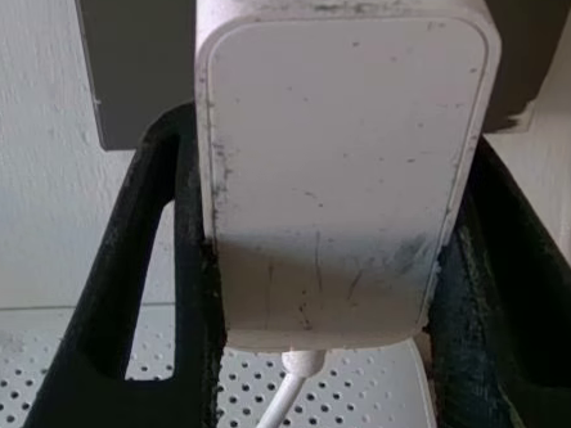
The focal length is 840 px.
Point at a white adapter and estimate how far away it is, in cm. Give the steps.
Location: (346, 35)
Opposite edges: (196, 78), (493, 78)
Span in the image = 493 - 196 = 297 px
Actual span ~ 3.1 cm
Distance = focal length * actual span / span in the image = 840 * 3.1 / 297 = 8.8 cm
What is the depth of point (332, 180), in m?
0.096
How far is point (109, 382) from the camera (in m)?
0.081
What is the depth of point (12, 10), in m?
0.162
